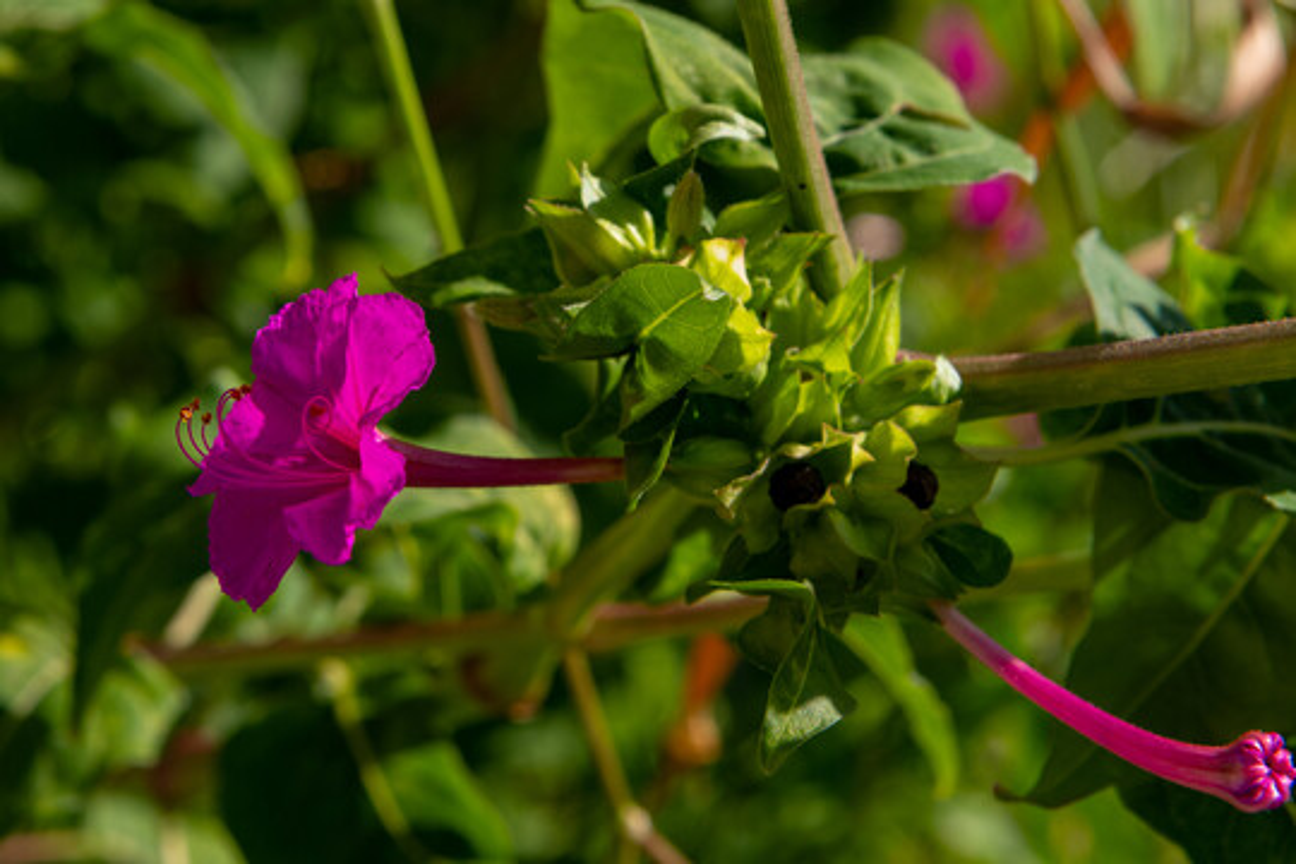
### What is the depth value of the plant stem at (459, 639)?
29.9 centimetres.

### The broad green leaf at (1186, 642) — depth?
26.0 centimetres.

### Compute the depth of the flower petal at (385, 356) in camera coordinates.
22.2 centimetres.

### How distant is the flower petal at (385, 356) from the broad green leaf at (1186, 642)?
10.5 centimetres.

